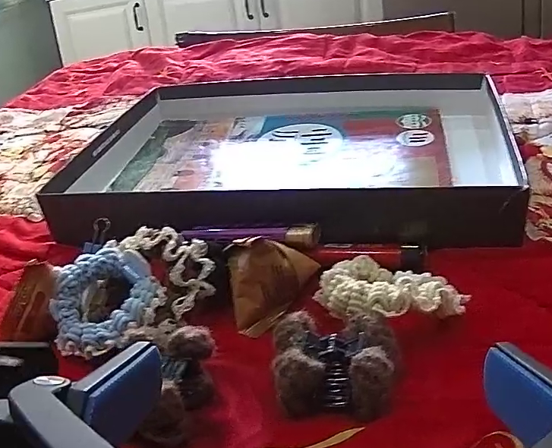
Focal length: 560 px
Which object lies further away from the lens, point x=324, y=227 or point x=143, y=143? Answer in JSON. Answer: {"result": "point x=143, y=143"}
Estimate the camera's range to point x=264, y=84. (in cm) Answer in JSON. Answer: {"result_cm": 51.6}
How far do you reckon point x=264, y=84 is from point x=21, y=114 (cm)? Answer in JSON. Answer: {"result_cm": 36.2}
How much distance separates the camera from point x=21, y=114 (cm)? Answer in JSON. Answer: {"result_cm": 67.9}
